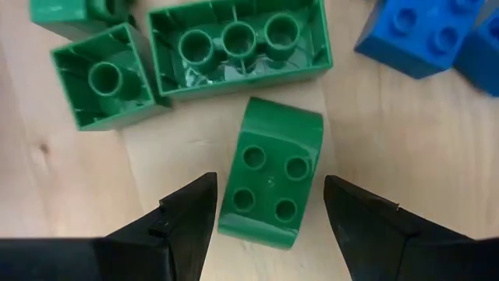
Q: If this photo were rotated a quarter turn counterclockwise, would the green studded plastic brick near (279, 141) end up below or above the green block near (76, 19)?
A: above
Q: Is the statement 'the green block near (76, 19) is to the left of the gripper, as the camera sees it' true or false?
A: true
